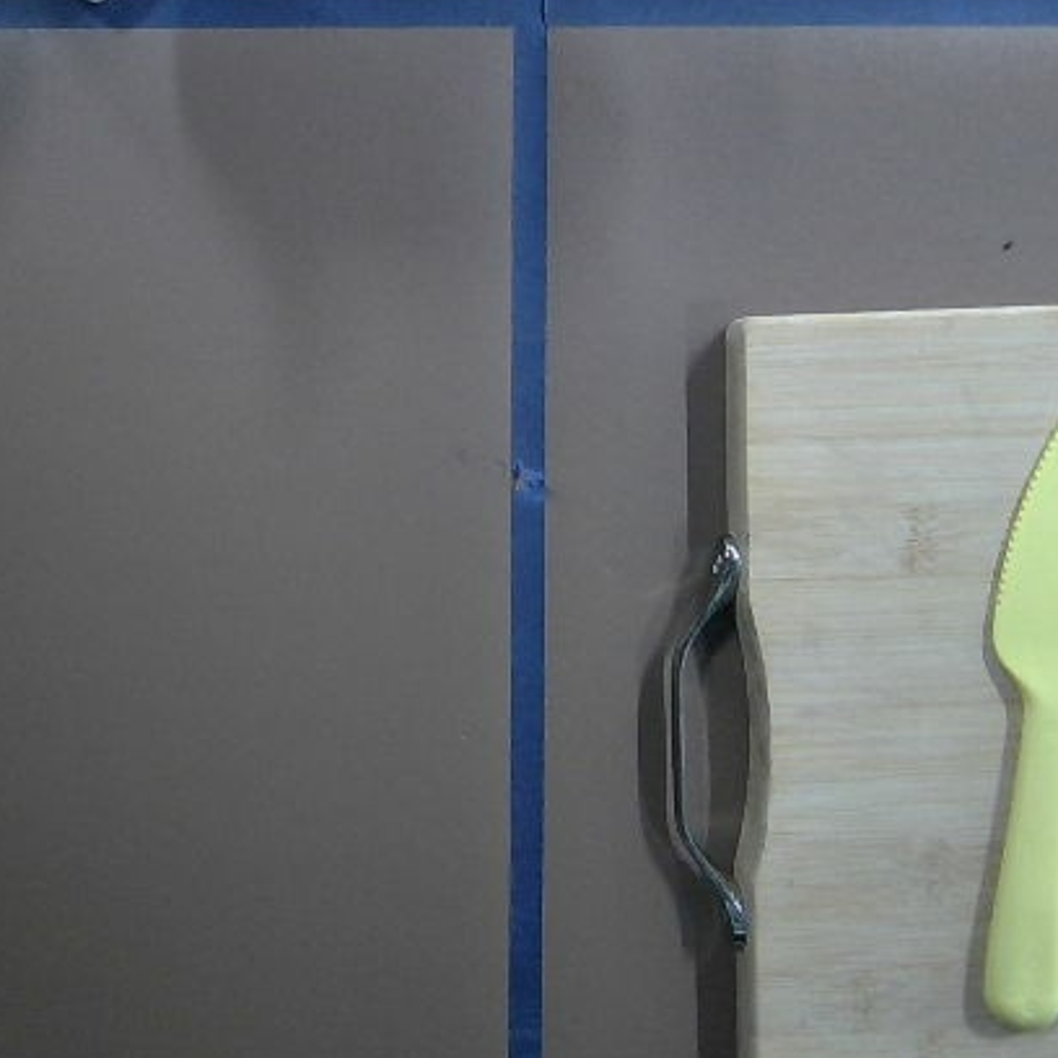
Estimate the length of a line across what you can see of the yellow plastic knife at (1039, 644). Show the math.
Physical span ≈ 16.7 cm
Edge pixels: (1015, 1025), (1053, 435)
Apparent span = √((1053 - 1015)² + (1025 - 435)²) = 591 px
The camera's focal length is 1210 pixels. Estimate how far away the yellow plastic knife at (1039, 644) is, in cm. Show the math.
Depth = focal length × physical span / apparent span = 1210 × 16.7 / 591 = 34.2 cm
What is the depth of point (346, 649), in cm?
35.2
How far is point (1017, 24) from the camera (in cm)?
34.4
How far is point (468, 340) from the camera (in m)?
0.35
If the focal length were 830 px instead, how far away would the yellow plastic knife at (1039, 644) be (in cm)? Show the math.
Depth = focal length × physical span / apparent span = 830 × 16.7 / 591 = 23.5 cm
